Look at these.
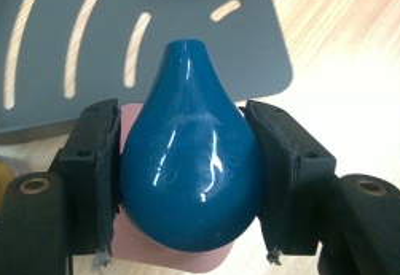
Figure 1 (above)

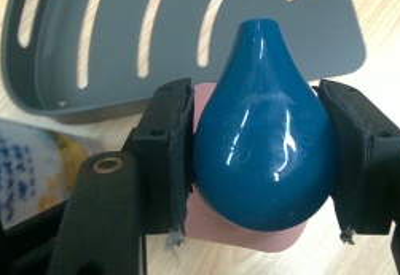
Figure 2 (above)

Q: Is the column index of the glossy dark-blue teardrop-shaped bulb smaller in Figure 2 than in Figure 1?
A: no
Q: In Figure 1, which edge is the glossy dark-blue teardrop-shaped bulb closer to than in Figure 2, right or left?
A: left
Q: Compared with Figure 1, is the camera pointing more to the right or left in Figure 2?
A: left
